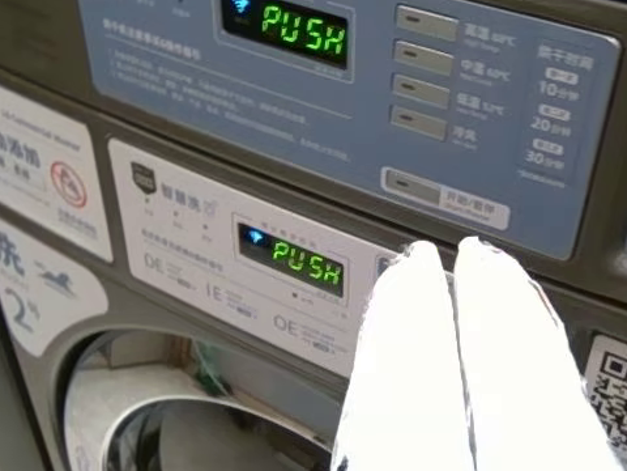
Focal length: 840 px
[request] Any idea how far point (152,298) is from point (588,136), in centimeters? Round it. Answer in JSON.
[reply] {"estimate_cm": 33}
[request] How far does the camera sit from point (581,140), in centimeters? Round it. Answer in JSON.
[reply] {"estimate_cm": 34}
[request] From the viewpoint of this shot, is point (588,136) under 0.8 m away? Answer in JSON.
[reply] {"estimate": true}
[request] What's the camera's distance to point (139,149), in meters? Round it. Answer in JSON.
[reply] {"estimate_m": 0.49}
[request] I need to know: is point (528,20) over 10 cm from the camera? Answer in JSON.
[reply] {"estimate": true}
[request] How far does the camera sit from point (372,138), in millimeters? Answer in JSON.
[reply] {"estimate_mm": 396}
